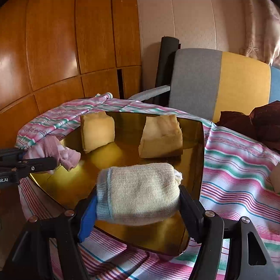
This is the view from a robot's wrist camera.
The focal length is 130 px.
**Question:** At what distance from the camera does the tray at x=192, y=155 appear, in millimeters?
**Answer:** 258 mm.

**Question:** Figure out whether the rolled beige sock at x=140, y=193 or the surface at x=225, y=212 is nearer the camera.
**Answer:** The rolled beige sock at x=140, y=193.

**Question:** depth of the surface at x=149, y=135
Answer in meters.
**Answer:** 0.23 m.

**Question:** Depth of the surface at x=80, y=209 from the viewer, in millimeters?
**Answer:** 74 mm.

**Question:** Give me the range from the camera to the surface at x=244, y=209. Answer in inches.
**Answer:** 5 in.

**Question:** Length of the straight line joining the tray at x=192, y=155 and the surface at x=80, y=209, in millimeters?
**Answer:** 236 mm.

